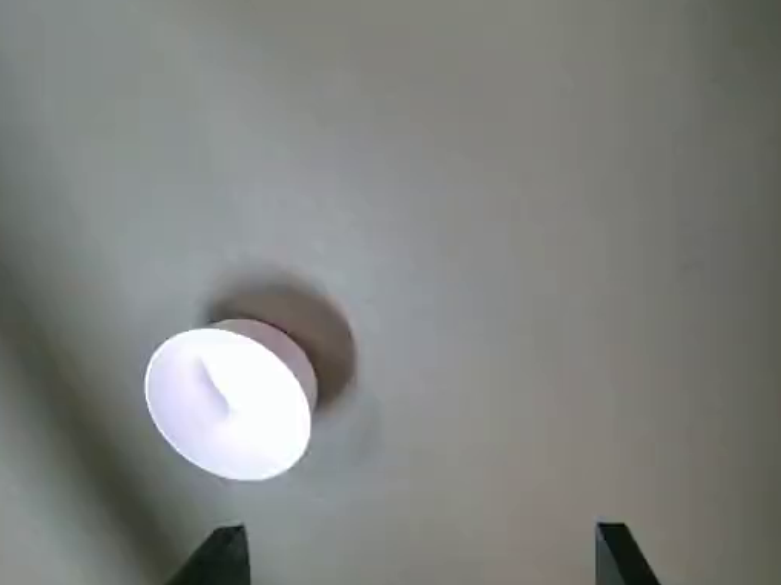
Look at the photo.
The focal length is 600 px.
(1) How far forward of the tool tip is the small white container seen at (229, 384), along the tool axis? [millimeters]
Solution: 262 mm.
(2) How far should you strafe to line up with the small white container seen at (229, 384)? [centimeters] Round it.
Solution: 16 cm to the left, approximately.
